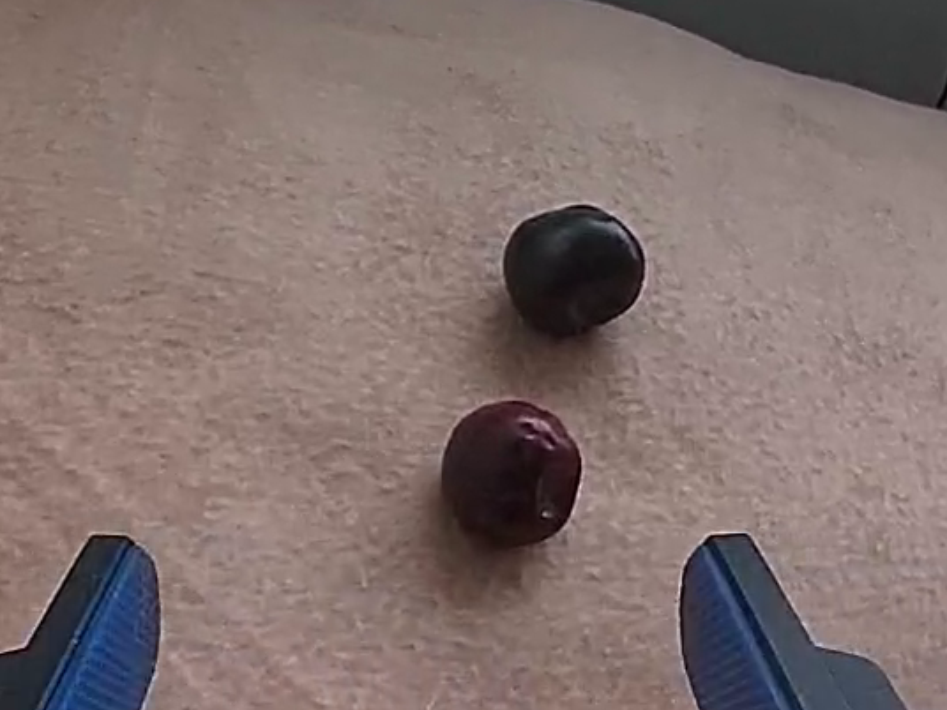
Question: Judging by the image, which way, down or up, should the near-black plum near (575, 271) go to reach the dark red plum near (513, 470)?
Answer: down

Question: Would the robot find the near-black plum near (575, 271) too wide for its fingers, which open to 1.7 in?
Answer: no

